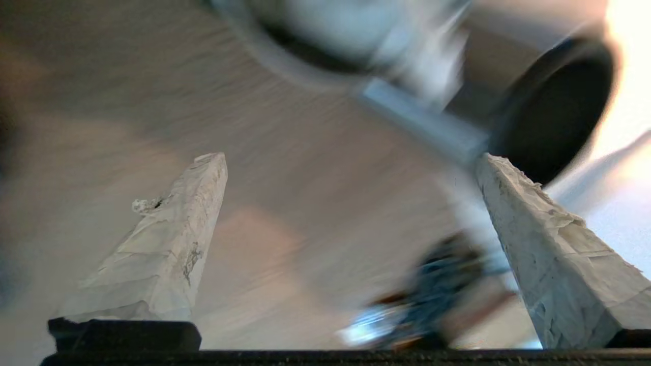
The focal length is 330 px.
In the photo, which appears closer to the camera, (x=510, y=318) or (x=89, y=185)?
(x=89, y=185)

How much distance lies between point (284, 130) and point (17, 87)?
364 mm

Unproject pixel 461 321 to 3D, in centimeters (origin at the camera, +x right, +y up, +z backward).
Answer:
(53.0, -53.9, -128.0)

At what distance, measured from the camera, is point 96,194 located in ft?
1.697

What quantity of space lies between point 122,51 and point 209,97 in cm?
12.5

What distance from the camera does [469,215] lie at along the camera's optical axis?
1.029 meters

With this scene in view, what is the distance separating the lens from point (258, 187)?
0.640 meters

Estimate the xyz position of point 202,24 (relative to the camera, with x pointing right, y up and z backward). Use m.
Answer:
(-0.173, 0.223, -0.454)

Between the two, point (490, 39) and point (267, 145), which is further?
point (267, 145)

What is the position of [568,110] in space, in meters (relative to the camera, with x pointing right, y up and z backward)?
(0.281, 0.086, -0.376)

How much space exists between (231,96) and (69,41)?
0.209 metres

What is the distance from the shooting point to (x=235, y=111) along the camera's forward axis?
538 millimetres

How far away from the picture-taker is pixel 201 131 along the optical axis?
531 millimetres

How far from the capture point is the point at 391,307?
45.15 inches

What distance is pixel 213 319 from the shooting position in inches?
31.65

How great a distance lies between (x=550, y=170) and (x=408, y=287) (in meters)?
0.804

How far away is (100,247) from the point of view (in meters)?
0.570

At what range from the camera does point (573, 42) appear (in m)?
0.297

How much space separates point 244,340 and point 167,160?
0.607 meters

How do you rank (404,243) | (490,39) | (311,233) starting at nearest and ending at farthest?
(490,39)
(311,233)
(404,243)

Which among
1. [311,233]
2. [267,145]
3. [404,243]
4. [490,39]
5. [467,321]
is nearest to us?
[490,39]

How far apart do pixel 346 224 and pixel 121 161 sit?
498 millimetres

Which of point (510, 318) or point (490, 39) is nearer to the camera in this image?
point (490, 39)
